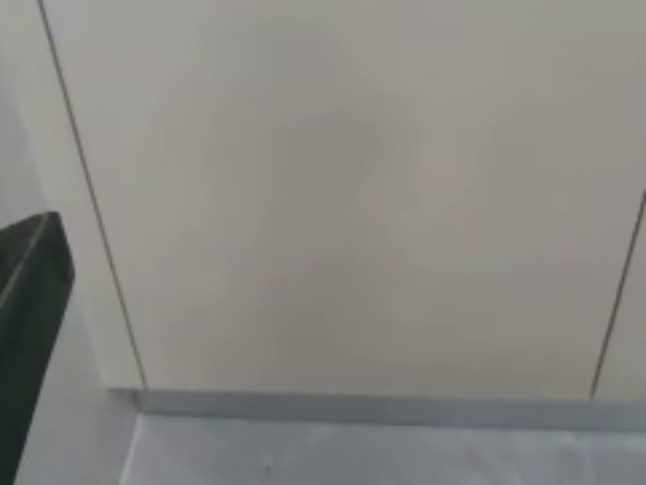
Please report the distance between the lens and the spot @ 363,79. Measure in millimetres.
approx. 530 mm
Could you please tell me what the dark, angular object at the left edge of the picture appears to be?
It appears to be part of the gripper, likely one of its fingers.
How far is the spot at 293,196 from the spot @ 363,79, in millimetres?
approx. 100 mm
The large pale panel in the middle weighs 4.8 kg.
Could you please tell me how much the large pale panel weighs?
4.8 kg
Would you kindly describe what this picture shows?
The picture shows a close view of plain, pale cabinet-like panels separated by thin dark gaps, with a grey strip and a grey surface below and a dark angular object at the left edge.
